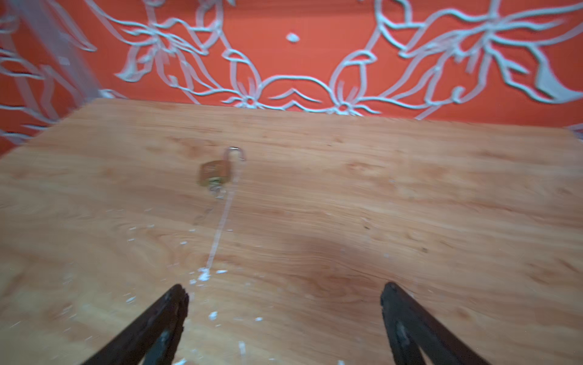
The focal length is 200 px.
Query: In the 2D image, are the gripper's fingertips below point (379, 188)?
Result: yes
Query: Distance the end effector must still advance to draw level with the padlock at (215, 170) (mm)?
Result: 250 mm
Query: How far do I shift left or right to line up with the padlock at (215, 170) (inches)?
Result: 4.4 in to the left
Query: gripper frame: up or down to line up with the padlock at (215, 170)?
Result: down
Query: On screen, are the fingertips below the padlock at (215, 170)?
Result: yes
